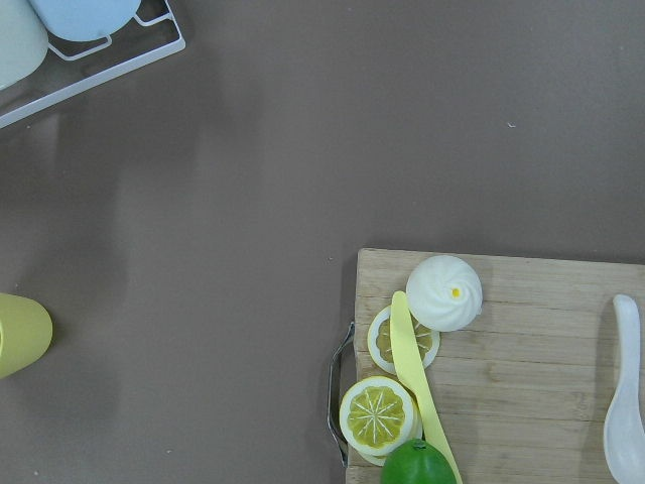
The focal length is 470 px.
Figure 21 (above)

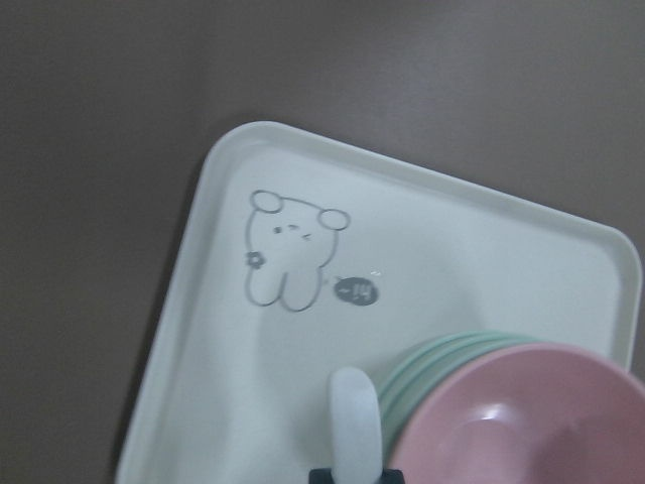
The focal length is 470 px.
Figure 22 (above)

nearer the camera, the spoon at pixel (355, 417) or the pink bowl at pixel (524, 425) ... spoon
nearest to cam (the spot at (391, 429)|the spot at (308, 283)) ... spot at (391, 429)
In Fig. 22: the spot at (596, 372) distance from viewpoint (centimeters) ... 21.3
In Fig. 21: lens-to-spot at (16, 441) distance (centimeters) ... 37.9
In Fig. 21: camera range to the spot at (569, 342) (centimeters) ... 38.6
